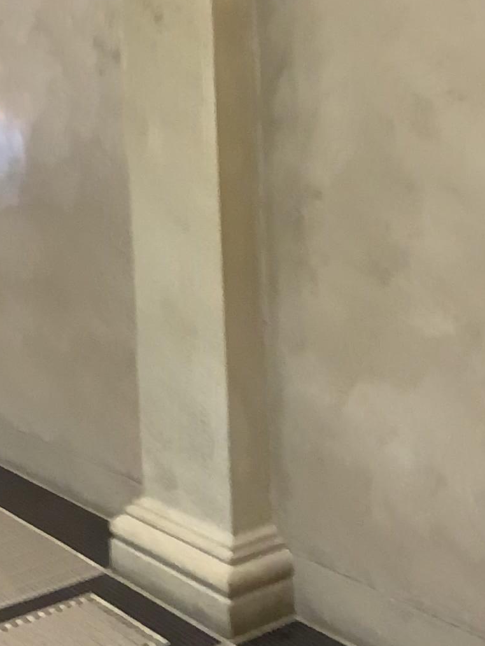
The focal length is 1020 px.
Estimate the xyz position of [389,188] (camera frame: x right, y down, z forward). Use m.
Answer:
(0.41, -0.38, 2.85)

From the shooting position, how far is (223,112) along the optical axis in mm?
3144

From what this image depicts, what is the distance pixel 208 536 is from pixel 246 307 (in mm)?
775

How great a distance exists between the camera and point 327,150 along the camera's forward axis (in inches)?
119

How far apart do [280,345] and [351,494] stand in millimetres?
530

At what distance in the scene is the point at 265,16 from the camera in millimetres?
3165

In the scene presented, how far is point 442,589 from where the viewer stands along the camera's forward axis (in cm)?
291

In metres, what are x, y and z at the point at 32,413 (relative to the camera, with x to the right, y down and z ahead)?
(-1.00, 0.43, 4.87)

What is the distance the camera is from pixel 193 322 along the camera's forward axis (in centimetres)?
336

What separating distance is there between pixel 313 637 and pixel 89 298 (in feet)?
5.59

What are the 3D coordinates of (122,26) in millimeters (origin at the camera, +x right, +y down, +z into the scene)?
(-418, -1033, 3488)

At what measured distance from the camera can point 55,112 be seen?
169 inches

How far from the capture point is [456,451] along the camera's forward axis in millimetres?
2791

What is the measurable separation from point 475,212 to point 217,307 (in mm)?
961

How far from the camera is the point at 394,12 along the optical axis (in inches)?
107

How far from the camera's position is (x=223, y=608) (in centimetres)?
335
